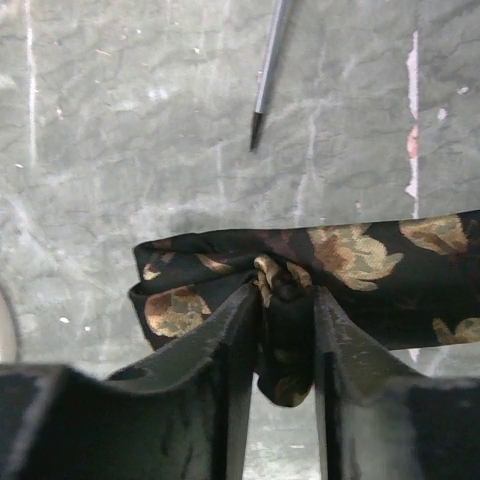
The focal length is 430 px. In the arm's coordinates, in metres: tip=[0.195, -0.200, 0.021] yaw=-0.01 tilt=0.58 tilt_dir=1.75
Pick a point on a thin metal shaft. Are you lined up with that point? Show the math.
Thin metal shaft: at (276, 34)
Spot straight below the gripper: (285, 293)
Error right in the image ≈ -0.005 m
Error up in the image ≈ 0.082 m
Image right, in the arm's axes = (cos(yaw), sin(yaw)) = (cos(-0.01), sin(-0.01)) = (1.000, -0.010)
Image up, in the arm's axes = (-sin(yaw), cos(yaw)) = (0.010, 1.000)
Move = error right × image right + error up × image up = -0.005 × (1.000, -0.010) + 0.082 × (0.010, 1.000) = (-0.004, 0.082) m
New position = tip + move = (0.195, -0.200) + (-0.004, 0.082) = (0.191, -0.118) m
Distance to move = √((-0.004)² + 0.082²) = 0.082 m
Lined up (within 0.02 m)? 0.082 ≥ 0.02, so no
